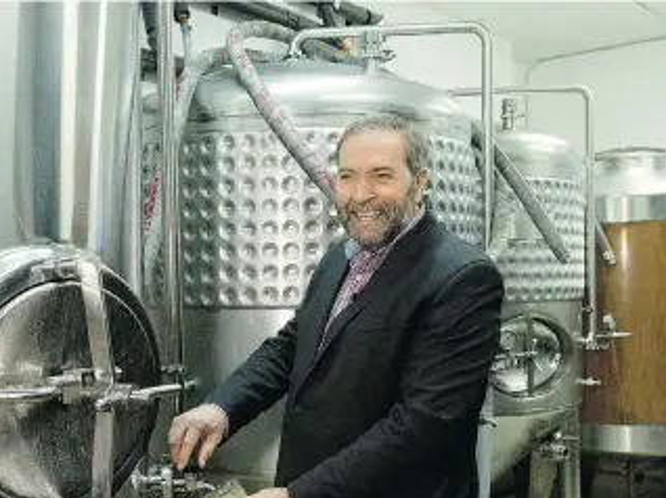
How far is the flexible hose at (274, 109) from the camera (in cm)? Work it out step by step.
Opposite edges: (284, 26), (332, 202)
Real span ≈ 34.4 cm
Apparent span = √((332 − 284)² + (202 − 26)²) = 182 px
Focal length ≈ 860 px
Distance = focal length × real span ÷ apparent span = 860 × 34.4 ÷ 182 = 162.5 cm
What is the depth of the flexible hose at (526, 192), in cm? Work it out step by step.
Opposite edges: (471, 125), (569, 257)
Real span ≈ 40.3 cm
Apparent span = √((569 − 471)² + (257 − 125)²) = 164 px
Distance = focal length × real span ÷ apparent span = 860 × 40.3 ÷ 164 = 211.3 cm
